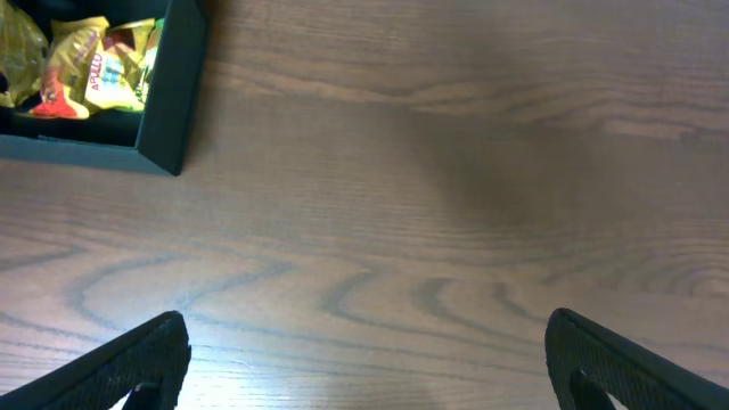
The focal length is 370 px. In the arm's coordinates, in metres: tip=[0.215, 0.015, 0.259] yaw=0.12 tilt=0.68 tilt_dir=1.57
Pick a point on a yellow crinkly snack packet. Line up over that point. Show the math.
Yellow crinkly snack packet: at (115, 73)
Where the gripper would land: (335, 308)
Gap right in the image: about -0.212 m
Gap up in the image: about 0.212 m
Image right, in the arm's axes = (cos(yaw), sin(yaw)) = (cos(0.12), sin(0.12)) = (0.993, 0.120)
Image up, in the arm's axes = (-sin(yaw), cos(yaw)) = (-0.120, 0.993)
Move = gap right * image right + gap up * image up = -0.212 * (0.993, 0.120) + 0.212 * (-0.120, 0.993) = (-0.236, 0.185) m
Goal = tip + move = (0.215, 0.015) + (-0.236, 0.185) = (-0.021, 0.200) m
Length of the move = sqrt((-0.236)^2 + 0.185^2) = 0.300 m
Lined up before the move (within 0.02 m)? 0.300 >= 0.02, so no
